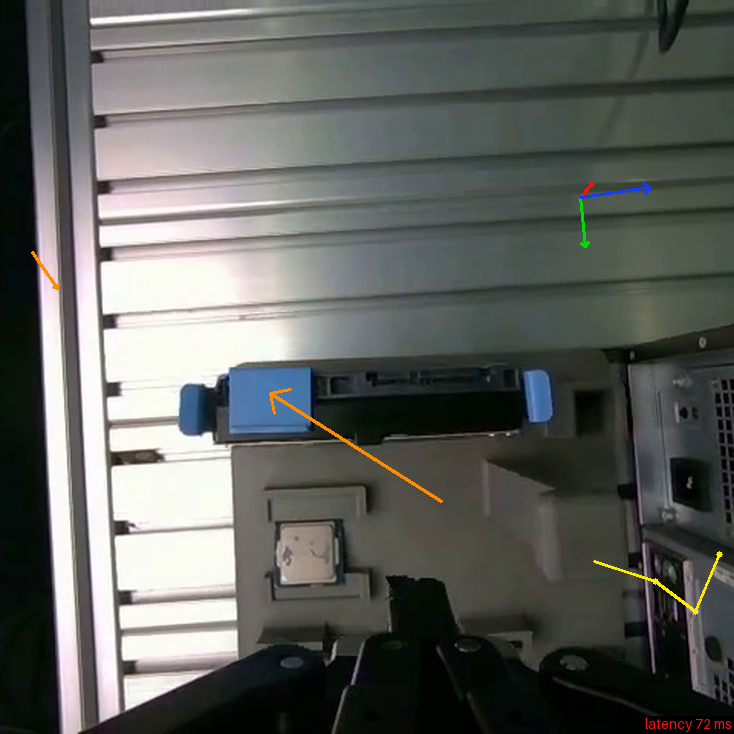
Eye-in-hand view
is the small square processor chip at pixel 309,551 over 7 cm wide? No.
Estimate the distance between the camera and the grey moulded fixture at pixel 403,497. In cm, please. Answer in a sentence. From the look of it, the grey moulded fixture at pixel 403,497 is 34.1 cm from the camera.
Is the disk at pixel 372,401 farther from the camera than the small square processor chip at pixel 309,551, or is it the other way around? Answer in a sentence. When the disk at pixel 372,401 and the small square processor chip at pixel 309,551 are compared by camera distance, the farther is the small square processor chip.
